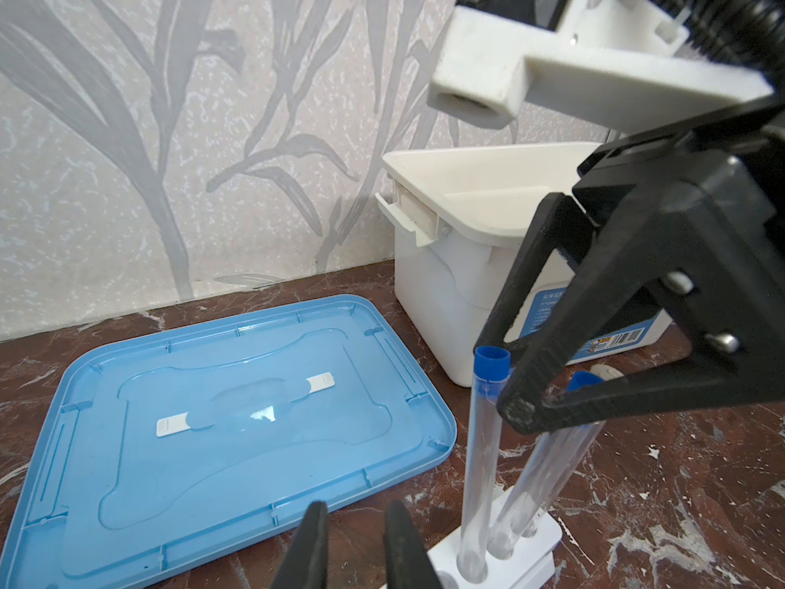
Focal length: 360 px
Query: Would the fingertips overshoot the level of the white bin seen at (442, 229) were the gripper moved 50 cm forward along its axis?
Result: Yes
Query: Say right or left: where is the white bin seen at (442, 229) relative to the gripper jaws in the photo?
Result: Right
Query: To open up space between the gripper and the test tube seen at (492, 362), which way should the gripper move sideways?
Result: Left
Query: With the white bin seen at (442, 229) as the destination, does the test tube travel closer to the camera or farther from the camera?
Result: Farther
